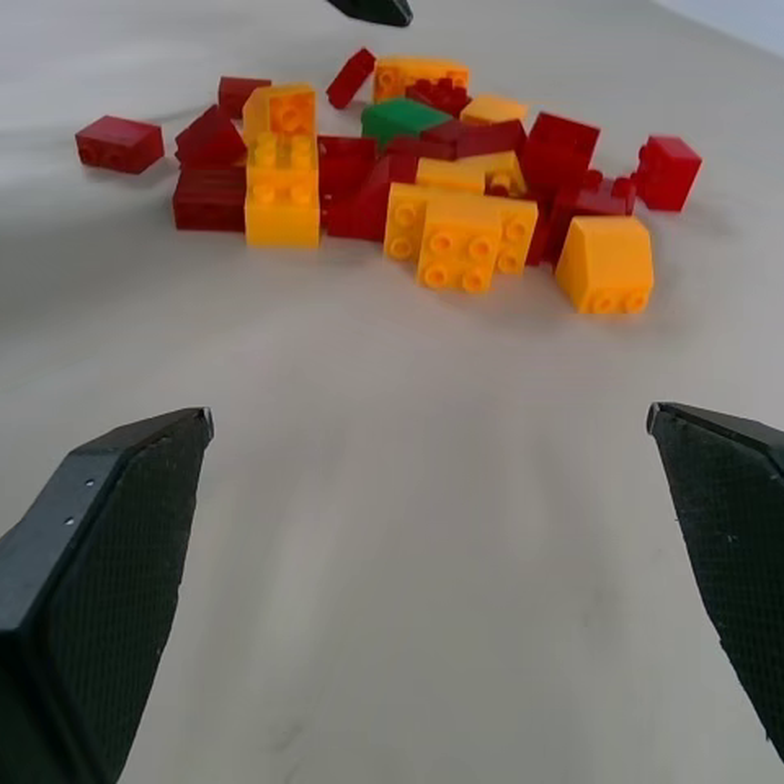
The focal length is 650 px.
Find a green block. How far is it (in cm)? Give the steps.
Position in the image: (405, 120)
Opposite edges: (361, 132), (428, 108)
Size in pixels = √((428 − 361)² + (132 − 108)²) = 71 px
Physical size ≈ 3.8 cm
Distance = focal length × physical size / size in pixels = 650 × 3.8 / 71 = 34.8 cm
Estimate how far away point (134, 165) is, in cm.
30.4
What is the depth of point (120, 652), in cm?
6.8
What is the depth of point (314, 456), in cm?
19.1
